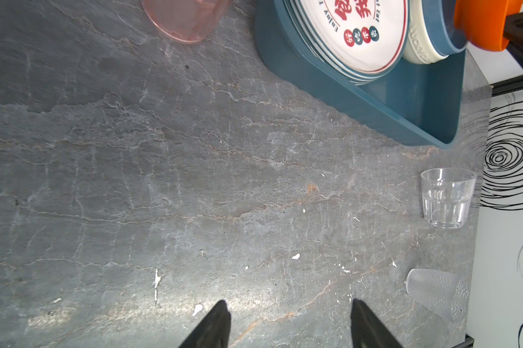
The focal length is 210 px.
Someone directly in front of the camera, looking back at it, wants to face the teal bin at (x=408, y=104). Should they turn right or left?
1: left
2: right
1: left

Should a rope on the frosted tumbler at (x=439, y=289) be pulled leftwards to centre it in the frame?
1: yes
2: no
1: yes

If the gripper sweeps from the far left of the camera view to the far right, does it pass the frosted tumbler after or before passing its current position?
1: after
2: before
1: after

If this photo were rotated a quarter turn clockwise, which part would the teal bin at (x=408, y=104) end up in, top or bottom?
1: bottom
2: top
1: bottom

